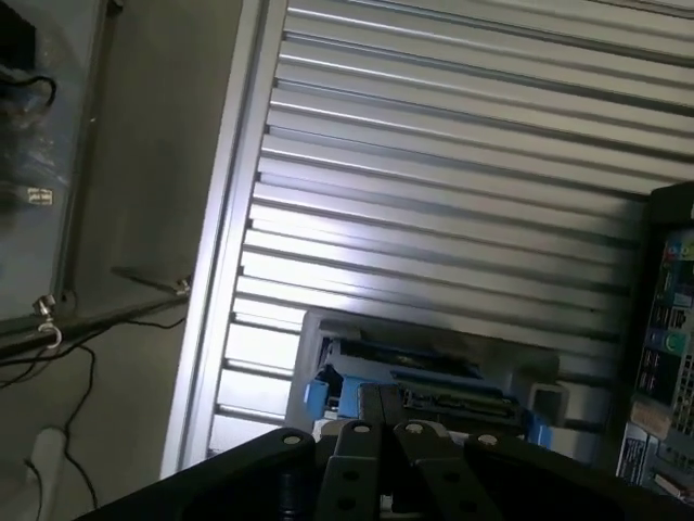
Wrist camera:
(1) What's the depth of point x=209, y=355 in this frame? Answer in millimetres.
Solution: 358
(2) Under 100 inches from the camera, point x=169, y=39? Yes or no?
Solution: yes
